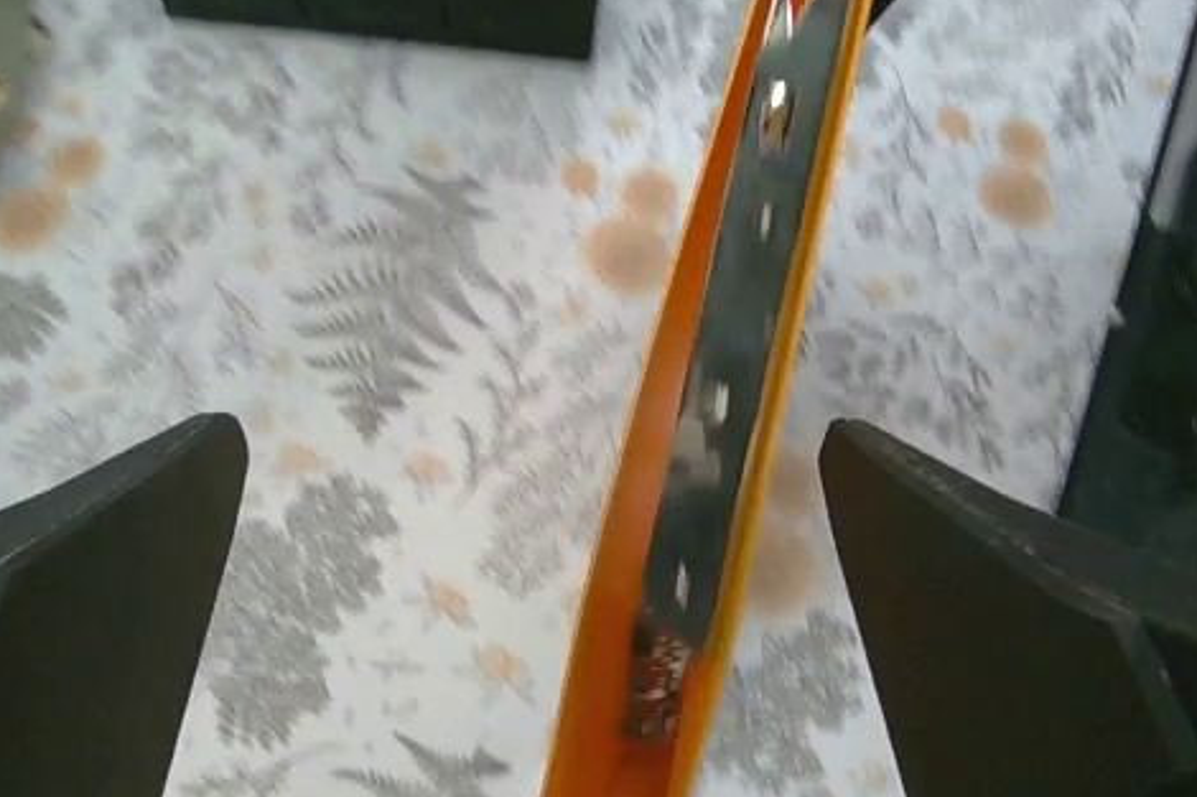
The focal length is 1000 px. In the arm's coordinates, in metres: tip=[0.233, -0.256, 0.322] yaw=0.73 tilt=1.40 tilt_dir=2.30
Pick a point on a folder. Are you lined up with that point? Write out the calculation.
Folder: at (744, 337)
Going straight down, the gripper lands at: (505, 730)
Gap right in the image ≈ 0.025 m
Gap up in the image ≈ 0.001 m
Image right, in the arm's axes = (cos(yaw), sin(yaw)) = (cos(0.73), sin(0.73)) = (0.745, 0.667)
Image up, in the arm's axes = (-sin(yaw), cos(yaw)) = (-0.667, 0.745)
Move = gap right × image right + gap up × image up = 0.025 × (0.745, 0.667) + 0.001 × (-0.667, 0.745) = (0.018, 0.017) m
Target = tip + move = (0.233, -0.256) + (0.018, 0.017) = (0.251, -0.239) m
Distance to move = √(0.018² + 0.017²) = 0.025 m
Lined up (within 0.02 m)? 0.025 ≥ 0.02, so no
